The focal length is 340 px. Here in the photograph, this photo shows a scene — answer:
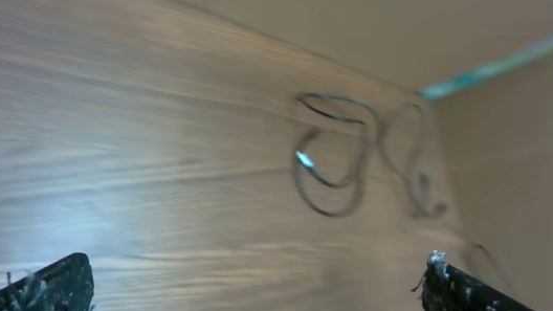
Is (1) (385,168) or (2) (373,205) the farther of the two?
(1) (385,168)

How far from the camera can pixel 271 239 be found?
0.512m

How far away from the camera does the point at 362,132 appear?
0.750 metres

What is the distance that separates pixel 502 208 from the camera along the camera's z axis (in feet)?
2.801

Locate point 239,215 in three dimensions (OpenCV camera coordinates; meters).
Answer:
(-0.054, 0.085, 0.486)

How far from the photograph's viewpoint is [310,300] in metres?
0.526

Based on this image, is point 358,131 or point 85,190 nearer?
point 85,190

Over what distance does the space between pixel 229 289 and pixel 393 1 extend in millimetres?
536

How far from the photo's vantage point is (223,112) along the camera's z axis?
0.520 m

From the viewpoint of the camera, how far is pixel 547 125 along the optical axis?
2.638 feet

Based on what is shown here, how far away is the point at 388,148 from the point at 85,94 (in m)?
0.632

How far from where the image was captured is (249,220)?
496 millimetres

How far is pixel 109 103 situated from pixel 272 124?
10.35 inches

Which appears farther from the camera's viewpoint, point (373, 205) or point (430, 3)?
point (373, 205)

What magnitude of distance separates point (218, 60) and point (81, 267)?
492 millimetres

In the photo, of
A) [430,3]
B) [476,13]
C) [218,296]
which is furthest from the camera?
[476,13]

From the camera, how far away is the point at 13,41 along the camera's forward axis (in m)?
0.361

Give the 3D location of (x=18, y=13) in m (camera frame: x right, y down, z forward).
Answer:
(-0.294, -0.162, 0.371)

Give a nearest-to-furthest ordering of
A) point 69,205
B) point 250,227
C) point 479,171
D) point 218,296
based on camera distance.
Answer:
point 69,205
point 218,296
point 250,227
point 479,171

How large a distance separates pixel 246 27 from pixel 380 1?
23.6 cm

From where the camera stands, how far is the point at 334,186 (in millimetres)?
637

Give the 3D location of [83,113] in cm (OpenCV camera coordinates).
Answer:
(-22.6, -4.9, 38.7)

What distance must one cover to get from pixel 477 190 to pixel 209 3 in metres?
0.798
